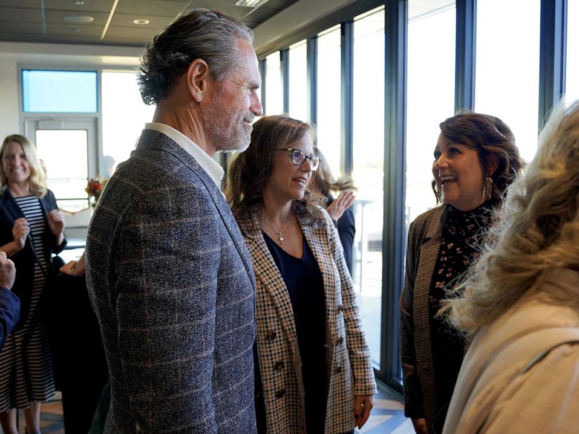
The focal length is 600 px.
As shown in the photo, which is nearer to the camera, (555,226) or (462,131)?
(555,226)

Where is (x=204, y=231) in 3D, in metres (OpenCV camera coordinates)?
(-0.15, 0.03, 1.08)

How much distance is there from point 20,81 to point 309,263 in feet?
25.5

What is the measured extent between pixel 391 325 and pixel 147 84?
3.36 metres

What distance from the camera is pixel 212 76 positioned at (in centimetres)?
124

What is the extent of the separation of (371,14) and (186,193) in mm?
3819

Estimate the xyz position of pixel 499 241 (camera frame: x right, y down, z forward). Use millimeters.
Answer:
(338, 39, 958)

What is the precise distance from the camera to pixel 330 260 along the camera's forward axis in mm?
2036

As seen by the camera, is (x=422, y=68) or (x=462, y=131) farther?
(x=422, y=68)

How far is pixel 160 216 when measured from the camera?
3.43 ft

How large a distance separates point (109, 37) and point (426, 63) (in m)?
4.93

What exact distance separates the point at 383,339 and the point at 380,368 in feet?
0.94

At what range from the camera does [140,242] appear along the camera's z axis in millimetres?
1030

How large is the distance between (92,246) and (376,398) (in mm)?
3403

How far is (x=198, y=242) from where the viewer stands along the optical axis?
3.49ft

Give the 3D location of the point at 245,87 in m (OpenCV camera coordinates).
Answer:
(-0.09, -0.28, 1.29)

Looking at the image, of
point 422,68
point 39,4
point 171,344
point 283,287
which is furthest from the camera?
point 39,4

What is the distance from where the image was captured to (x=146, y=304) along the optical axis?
1.02 meters

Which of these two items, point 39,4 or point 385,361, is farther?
point 39,4

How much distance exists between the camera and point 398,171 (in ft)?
13.7

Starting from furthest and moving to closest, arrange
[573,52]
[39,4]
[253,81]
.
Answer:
[39,4] > [573,52] > [253,81]

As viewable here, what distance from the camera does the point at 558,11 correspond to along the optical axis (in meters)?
2.81

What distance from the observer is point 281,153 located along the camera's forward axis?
2056 millimetres
